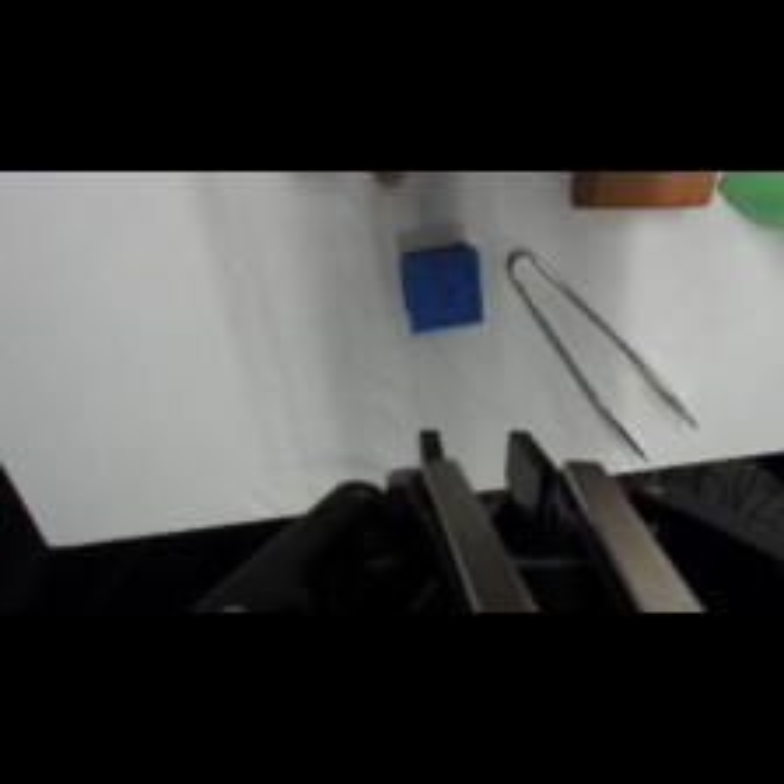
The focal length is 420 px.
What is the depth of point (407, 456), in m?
0.431
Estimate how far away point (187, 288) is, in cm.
36.8
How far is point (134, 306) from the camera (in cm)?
37.4
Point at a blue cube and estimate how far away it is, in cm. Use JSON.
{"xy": [442, 288], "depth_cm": 31.9}
